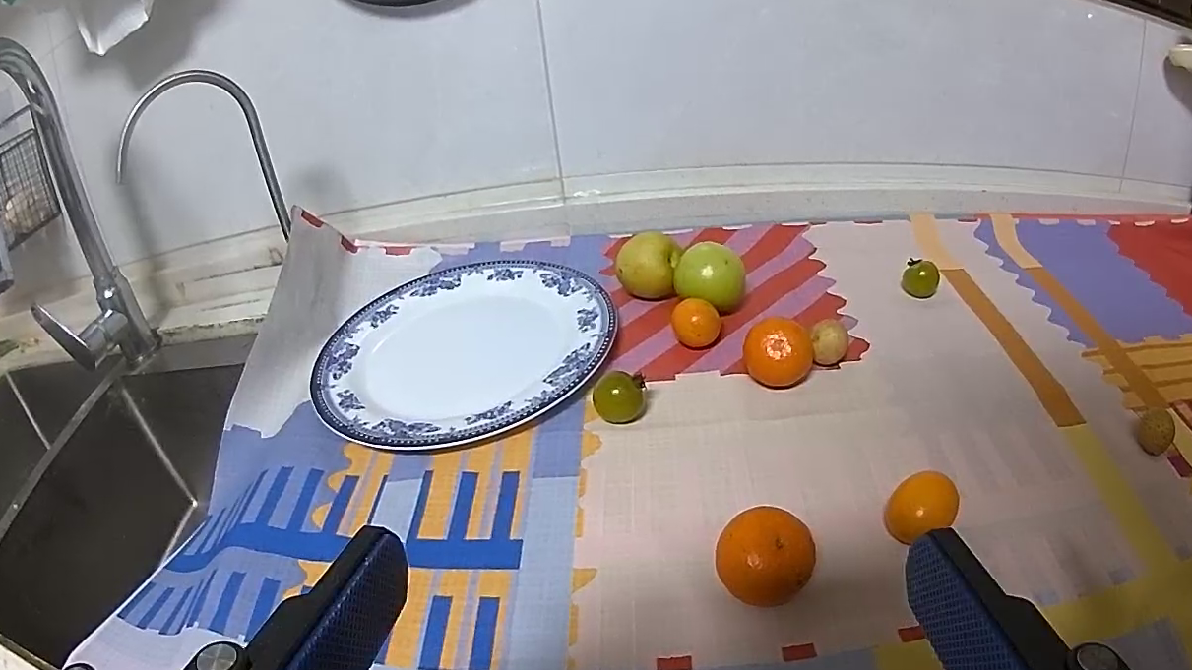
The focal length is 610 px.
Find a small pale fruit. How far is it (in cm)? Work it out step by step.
Location: (644, 263)
Opposite edges: (640, 297), (652, 231)
Span in the image = sqrt((652 - 640)**2 + (297 - 231)**2) = 67 px
True span ~ 4.8 cm
Distance = focal length * true span / span in the image = 610 * 4.8 / 67 = 43.7 cm
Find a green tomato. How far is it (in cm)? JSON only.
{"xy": [616, 395], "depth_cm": 33.1}
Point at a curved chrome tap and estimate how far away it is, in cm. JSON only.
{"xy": [184, 76], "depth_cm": 30.1}
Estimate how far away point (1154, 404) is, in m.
0.308
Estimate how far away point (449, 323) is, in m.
0.439
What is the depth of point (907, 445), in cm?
31.0
